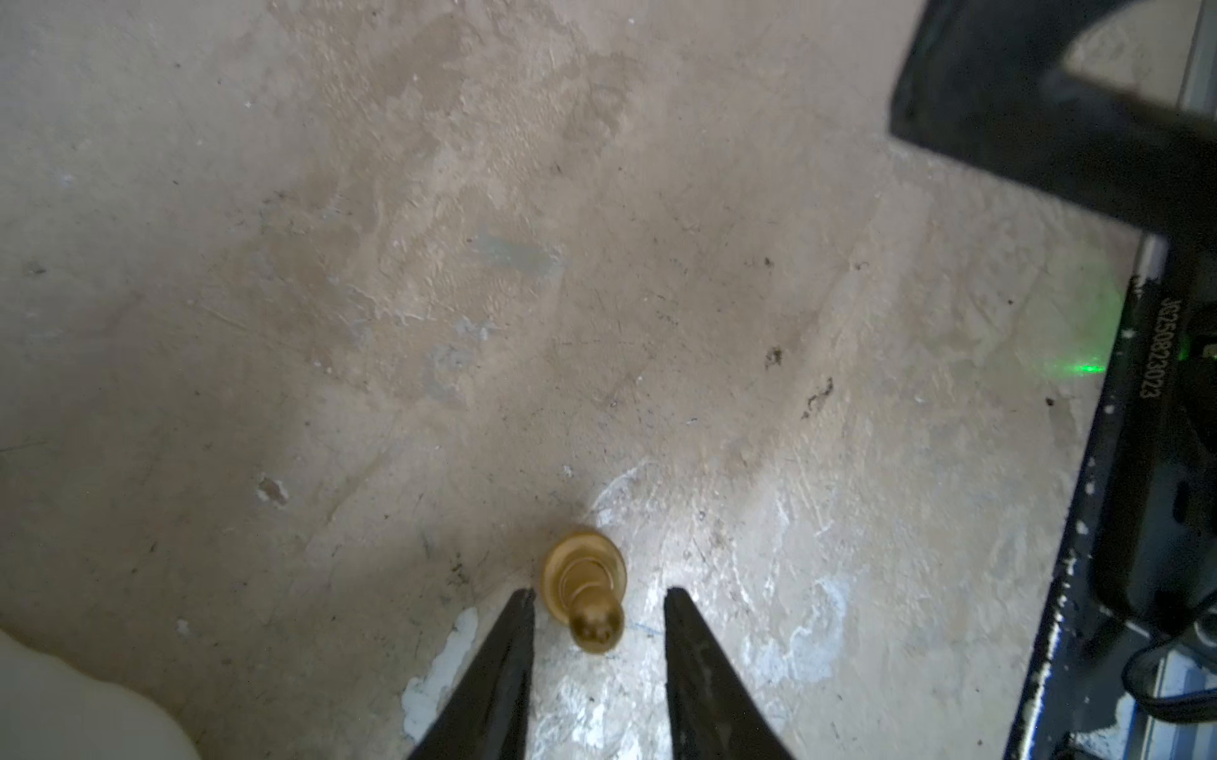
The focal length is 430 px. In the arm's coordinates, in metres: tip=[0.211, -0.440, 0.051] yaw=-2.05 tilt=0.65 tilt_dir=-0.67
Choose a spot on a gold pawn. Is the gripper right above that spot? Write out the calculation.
Gold pawn: at (584, 576)
Spot straight below the gripper: (603, 613)
Error right in the picture ≈ -0.003 m
Error up in the picture ≈ 0.003 m
Picture right, in the arm's axes = (cos(yaw), sin(yaw)) = (cos(-2.05), sin(-2.05)) = (-0.461, -0.887)
Picture up, in the arm's axes = (-sin(yaw), cos(yaw)) = (0.887, -0.461)
Move = error right × picture right + error up × picture up = -0.003 × (-0.461, -0.887) + 0.003 × (0.887, -0.461) = (0.004, 0.001) m
New position = tip + move = (0.211, -0.440) + (0.004, 0.001) = (0.215, -0.439) m
Length of the move = √(0.004² + 0.001²) = 0.004 m
Lined up (within 0.02 m)? 0.004 < 0.02, so yes
